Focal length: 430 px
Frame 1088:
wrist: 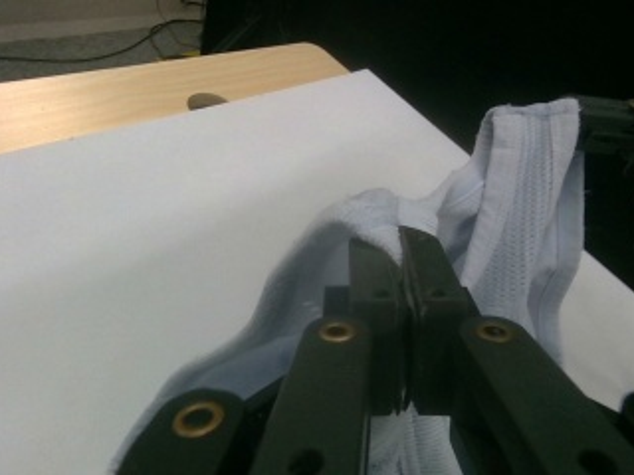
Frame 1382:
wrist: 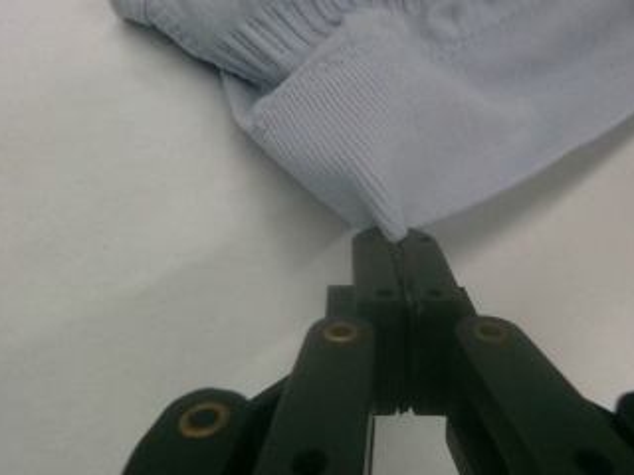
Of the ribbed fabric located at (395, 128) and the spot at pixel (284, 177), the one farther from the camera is the spot at pixel (284, 177).
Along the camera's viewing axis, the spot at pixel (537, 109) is 15.9 centimetres out.
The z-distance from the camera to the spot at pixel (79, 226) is 12.6 centimetres.
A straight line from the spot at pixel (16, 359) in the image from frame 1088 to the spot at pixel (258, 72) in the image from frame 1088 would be 41.4 centimetres long.
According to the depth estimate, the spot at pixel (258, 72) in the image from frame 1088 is 54.3 centimetres from the camera.
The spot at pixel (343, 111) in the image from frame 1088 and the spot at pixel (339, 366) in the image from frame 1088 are 48.7 centimetres apart.
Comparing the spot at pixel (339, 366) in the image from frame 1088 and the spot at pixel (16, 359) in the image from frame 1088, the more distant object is the spot at pixel (16, 359) in the image from frame 1088.
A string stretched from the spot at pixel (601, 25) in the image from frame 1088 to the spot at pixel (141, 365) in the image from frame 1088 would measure 88.0 centimetres.
